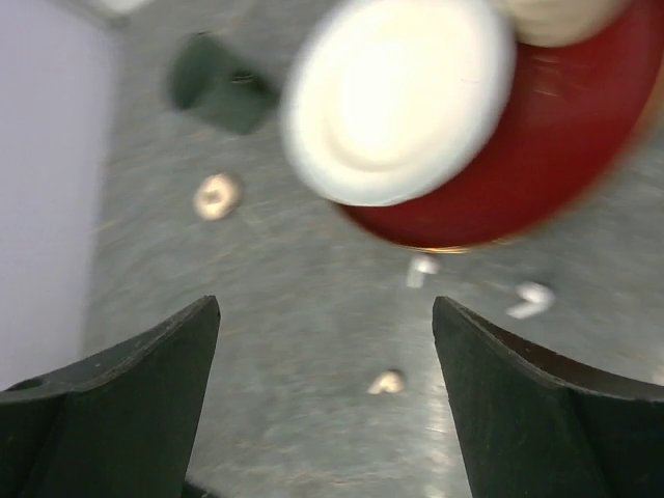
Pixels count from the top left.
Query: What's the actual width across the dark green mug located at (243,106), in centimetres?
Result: 7.6
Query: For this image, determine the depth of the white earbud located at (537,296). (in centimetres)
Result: 30.2
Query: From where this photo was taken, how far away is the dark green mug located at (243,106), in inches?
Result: 17.7
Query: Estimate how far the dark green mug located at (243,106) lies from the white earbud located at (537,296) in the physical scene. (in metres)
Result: 0.352
